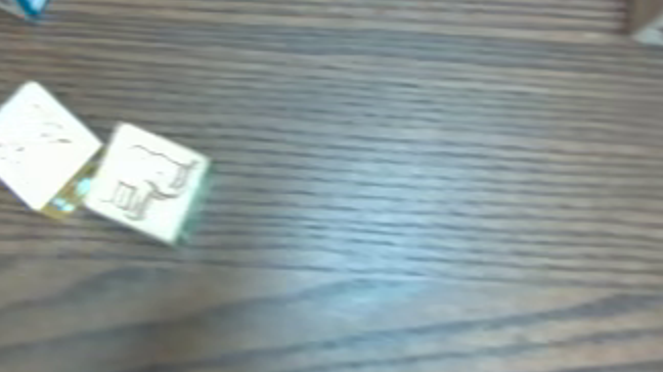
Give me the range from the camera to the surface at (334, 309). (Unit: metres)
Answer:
Roughly 0.236 m from the viewpoint.
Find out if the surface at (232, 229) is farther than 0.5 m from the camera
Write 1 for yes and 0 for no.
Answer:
0
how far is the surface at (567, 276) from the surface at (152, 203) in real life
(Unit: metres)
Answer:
roughly 0.151 m
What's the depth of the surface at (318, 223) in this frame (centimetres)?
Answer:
The surface at (318, 223) sits about 24.0 cm away.
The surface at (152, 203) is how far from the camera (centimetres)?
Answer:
The camera is 20.4 cm from the surface at (152, 203).
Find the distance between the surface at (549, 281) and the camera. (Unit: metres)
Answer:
Roughly 0.246 m from the viewpoint.
